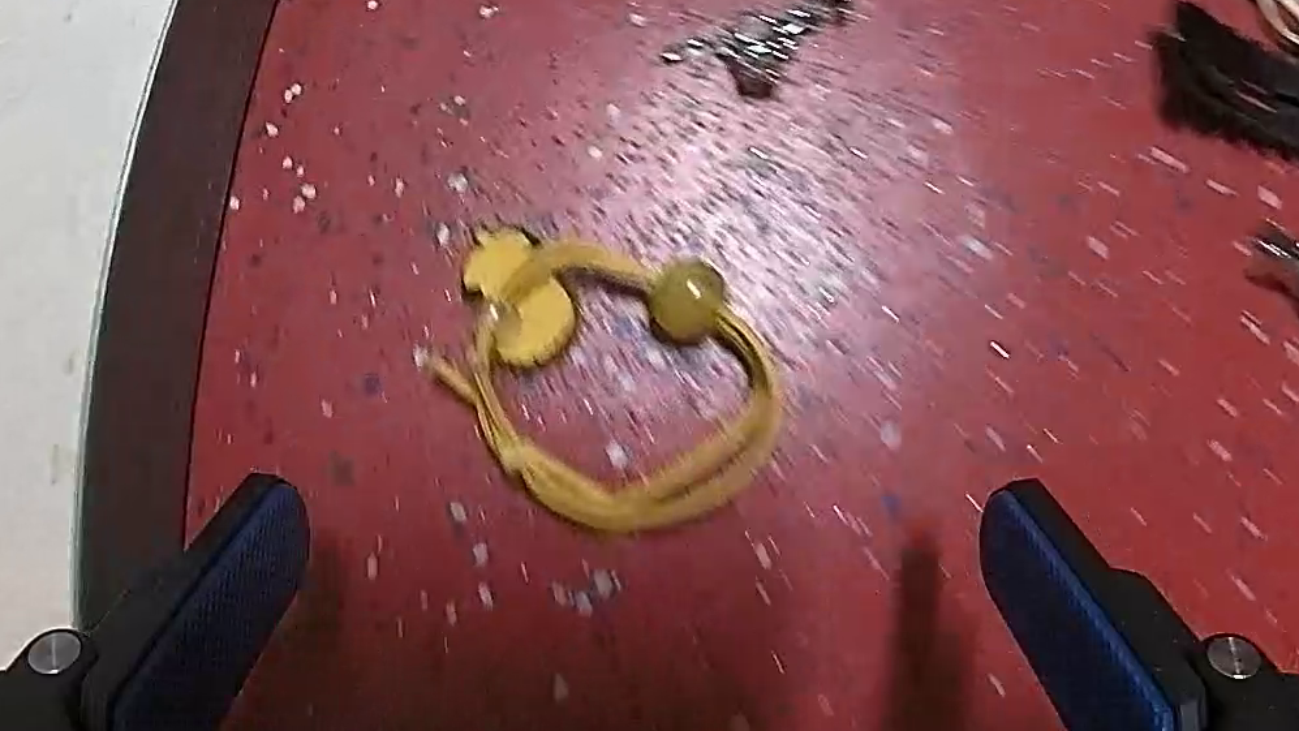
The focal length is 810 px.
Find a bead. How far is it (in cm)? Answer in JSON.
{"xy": [684, 304], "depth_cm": 13.6}
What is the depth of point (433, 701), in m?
0.126
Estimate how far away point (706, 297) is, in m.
0.136
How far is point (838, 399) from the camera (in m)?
0.140
